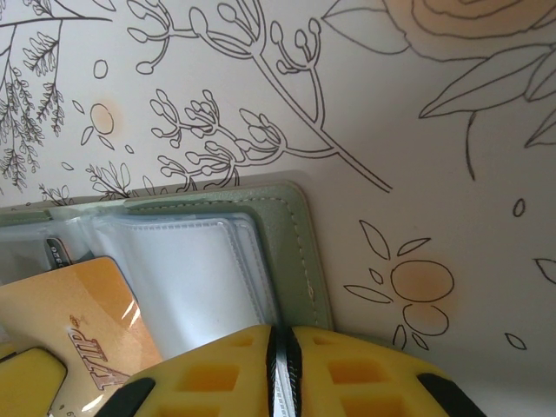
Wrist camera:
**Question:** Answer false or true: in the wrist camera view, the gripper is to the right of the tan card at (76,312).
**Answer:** true

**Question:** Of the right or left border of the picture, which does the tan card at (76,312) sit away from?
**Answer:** right

